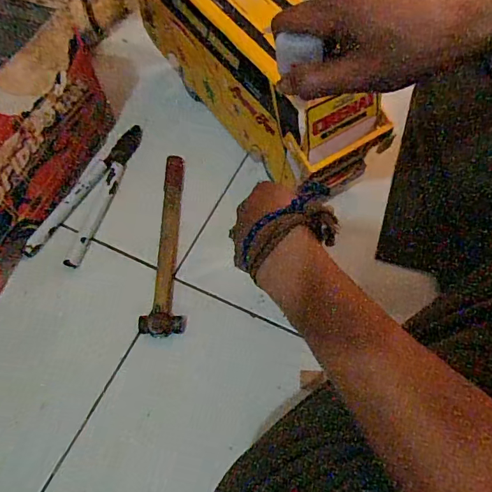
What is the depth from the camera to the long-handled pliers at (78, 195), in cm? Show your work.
Edges: (136, 125), (65, 266)
Actual span across the view ≈ 20.5 cm
Span in pixels = sqrt((136 - 65)^2 + (266 - 125)^2) = 158 px
Focal length ≈ 430 px
Distance from the camera = focal length * actual span / span in pixels = 430 * 20.5 / 158 = 55.8 cm
